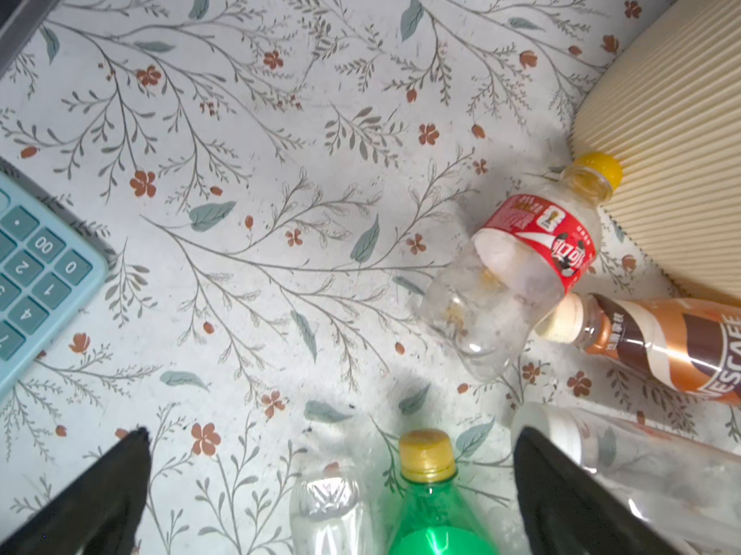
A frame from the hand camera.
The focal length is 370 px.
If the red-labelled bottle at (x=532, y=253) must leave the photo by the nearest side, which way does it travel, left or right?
right

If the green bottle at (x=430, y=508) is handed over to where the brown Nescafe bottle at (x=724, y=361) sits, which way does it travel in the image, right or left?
right

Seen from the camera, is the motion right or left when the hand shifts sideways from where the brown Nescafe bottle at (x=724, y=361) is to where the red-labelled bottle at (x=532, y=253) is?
left

